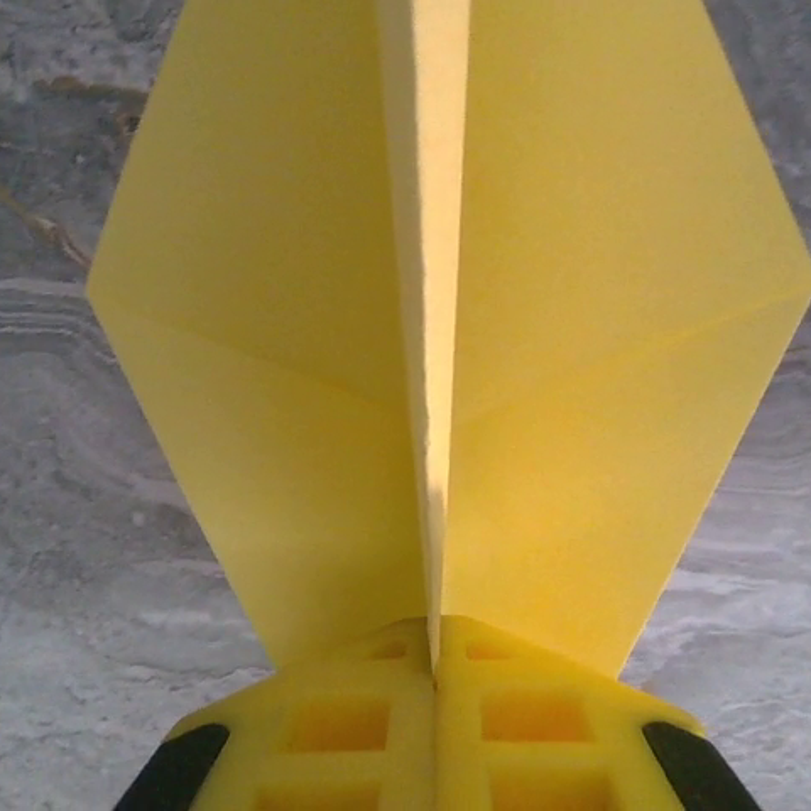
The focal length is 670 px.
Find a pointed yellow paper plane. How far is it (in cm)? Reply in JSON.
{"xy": [401, 347], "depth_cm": 7.9}
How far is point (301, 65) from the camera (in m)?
0.074
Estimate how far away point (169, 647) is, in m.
0.129
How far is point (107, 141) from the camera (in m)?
0.120
